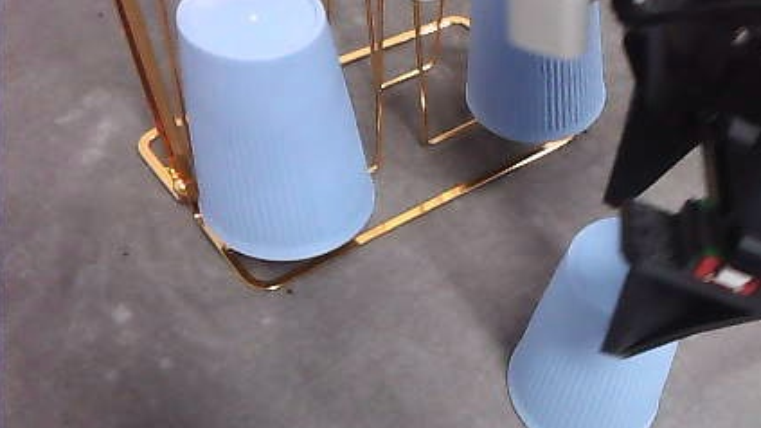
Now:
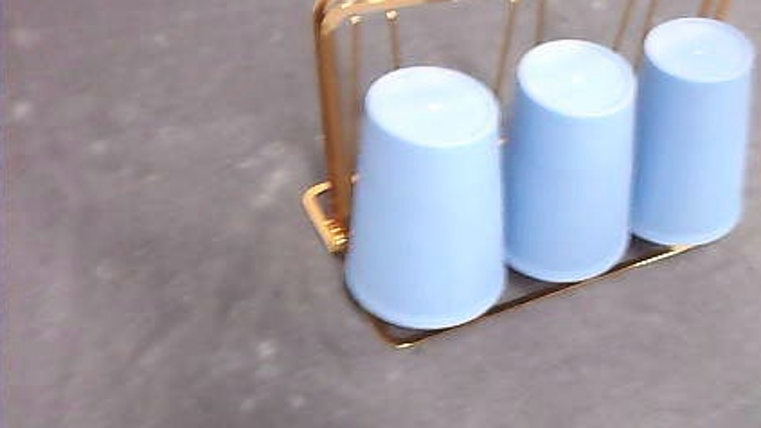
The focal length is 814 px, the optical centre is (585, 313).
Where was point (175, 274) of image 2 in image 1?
[6, 249]
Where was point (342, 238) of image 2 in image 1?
[184, 182]
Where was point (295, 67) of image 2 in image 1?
[104, 4]
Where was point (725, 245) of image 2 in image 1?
[596, 136]
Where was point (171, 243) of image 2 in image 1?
out of view
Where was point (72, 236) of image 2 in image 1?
out of view
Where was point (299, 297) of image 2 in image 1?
[149, 254]
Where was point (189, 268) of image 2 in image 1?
[21, 241]
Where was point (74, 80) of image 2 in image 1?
out of view
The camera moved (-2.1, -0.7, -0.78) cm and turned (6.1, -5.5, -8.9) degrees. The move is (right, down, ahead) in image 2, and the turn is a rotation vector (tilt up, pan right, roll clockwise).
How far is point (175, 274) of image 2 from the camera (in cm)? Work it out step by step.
Same point in image 1: (6, 249)
Lens distortion: small
Without the rotation = (6, 249) rotated by (-6.1, 5.5, 8.9) degrees = (129, 260)
Shift in x = 129 − 175 = -46 px
Pixels from centre = 129 − 585 = -456 px
Depth = (focal length × move right − pixels from centre × move ahead) ÷ shift = (814 × (-2.1) − (-456) × (-0.78)) ÷ (-46) = (-1709.4 − 355.68) ÷ (-46) = -2065.08 ÷ (-46) = 44.9 cm
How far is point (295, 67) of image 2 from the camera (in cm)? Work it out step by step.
Same point in image 1: (104, 4)
Lens distortion: small
Without the rotation = (104, 4) rotated by (-6.1, 5.5, 8.9) degrees = (261, 53)
Shift in x = 261 − 295 = -34 px
Pixels from centre = 261 − 585 = -324 px
Depth = (focal length × move right − pixels from centre × move ahead) ÷ shift = (814 × (-2.1) − (-324) × (-0.78)) ÷ (-34) = (-1709.4 − 252.72) ÷ (-34) = -1962.12 ÷ (-34) = 57.7 cm
